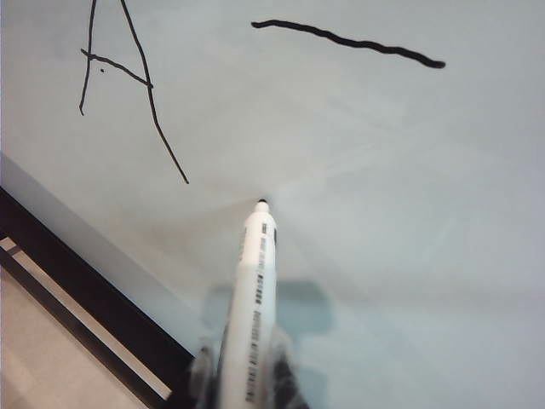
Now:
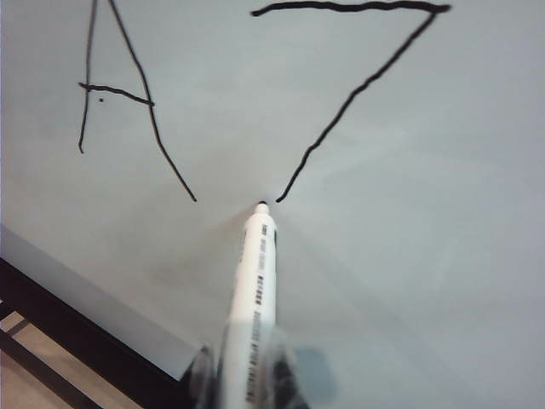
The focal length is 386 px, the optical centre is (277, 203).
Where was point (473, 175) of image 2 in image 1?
[444, 220]
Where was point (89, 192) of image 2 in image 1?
[89, 152]
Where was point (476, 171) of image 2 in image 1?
[448, 217]
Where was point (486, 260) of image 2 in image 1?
[446, 293]
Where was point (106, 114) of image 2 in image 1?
[106, 84]
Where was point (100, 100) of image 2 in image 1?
[101, 70]
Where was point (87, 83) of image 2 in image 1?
[89, 51]
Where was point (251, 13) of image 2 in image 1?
[252, 23]
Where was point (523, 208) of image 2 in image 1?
[485, 258]
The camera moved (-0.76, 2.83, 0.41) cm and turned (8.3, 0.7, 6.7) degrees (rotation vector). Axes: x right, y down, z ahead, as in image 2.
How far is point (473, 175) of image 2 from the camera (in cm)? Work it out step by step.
Same point in image 1: (444, 220)
Lens distortion: small
With the camera's turn undone = (444, 220) rotated by (-8.3, -0.7, -6.7) degrees = (445, 257)
Shift in y = 257 - 175 = 82 px
Pixels from centre = 257 - 203 = 54 px
Depth = (focal length * move down - pixels from centre * move ahead) / shift = (386 * 2.83 - 54 * 0.41) / 82 = (1092.38 - 22.14) / 82 = 1070.24 / 82 = 13.1 cm
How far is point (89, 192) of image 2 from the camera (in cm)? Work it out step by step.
Same point in image 1: (89, 152)
Lens distortion: small
With the camera's turn undone = (89, 152) rotated by (-8.3, -0.7, -6.7) degrees = (83, 230)
Shift in y = 230 - 192 = 38 px
Pixels from centre = 230 - 203 = 27 px
Depth = (focal length * move down - pixels from centre * move ahead) / shift = (386 * 2.83 - 27 * 0.41) / 38 = (1092.38 - 11.07) / 38 = 1081.31 / 38 = 28.5 cm
